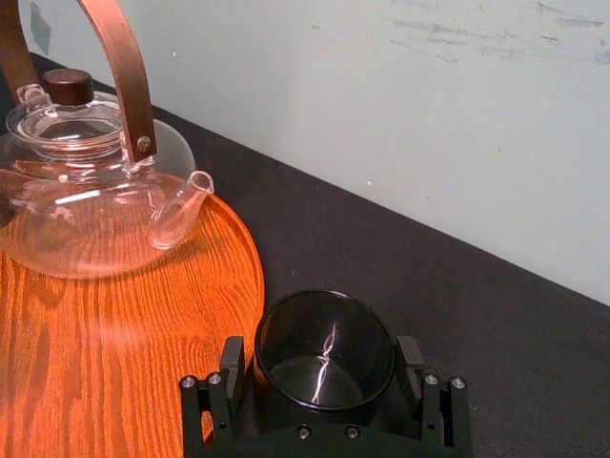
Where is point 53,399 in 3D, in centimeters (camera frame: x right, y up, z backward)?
(-13.3, -8.7, -19.6)

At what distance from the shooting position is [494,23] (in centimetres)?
26.6

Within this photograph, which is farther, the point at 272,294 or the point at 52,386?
the point at 272,294

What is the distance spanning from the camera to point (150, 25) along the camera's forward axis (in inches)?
18.77

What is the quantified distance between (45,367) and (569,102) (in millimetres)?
376

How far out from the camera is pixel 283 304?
0.192 meters

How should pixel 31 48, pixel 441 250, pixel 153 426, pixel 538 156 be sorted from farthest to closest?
pixel 31 48
pixel 441 250
pixel 538 156
pixel 153 426

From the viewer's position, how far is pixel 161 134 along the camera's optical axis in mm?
270

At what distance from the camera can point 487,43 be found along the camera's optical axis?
274 millimetres

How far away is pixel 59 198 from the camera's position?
0.746ft

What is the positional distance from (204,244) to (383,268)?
0.481 feet

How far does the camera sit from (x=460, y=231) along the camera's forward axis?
0.351 m

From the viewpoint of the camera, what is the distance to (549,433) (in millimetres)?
209

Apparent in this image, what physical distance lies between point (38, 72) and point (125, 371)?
62.4 centimetres

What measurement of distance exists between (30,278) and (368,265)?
0.815 ft

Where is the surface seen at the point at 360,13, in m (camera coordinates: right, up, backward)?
(0.046, 0.188, -0.317)

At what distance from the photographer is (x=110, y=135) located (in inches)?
9.30

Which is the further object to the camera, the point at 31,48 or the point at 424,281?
the point at 31,48

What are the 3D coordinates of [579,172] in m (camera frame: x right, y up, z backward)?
(0.203, 0.047, -0.276)

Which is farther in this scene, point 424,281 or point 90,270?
point 424,281

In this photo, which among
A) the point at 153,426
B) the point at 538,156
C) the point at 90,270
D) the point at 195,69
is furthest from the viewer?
the point at 195,69

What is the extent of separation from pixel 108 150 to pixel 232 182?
165mm

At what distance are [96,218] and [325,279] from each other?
163 millimetres
